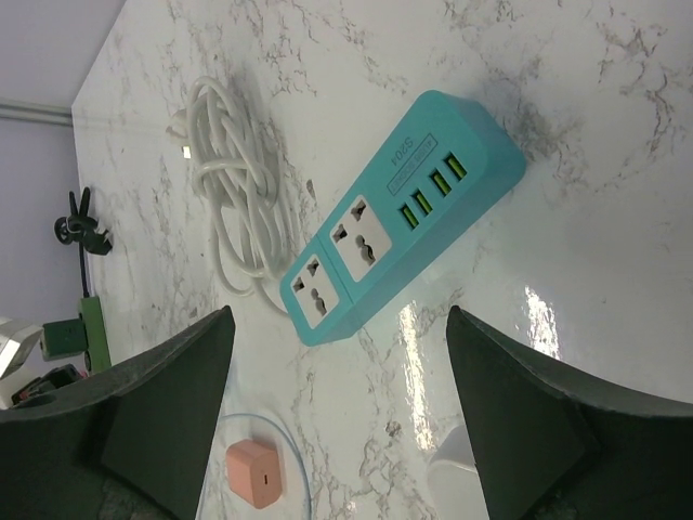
**Which is nearer in depth, point 345,142 or point 63,490?**
point 63,490

**Point 206,454 is how far from the camera (inches)?**
4.7 in

**Could you estimate how far point 625,67 is from the camera (inches)?**
6.0 in

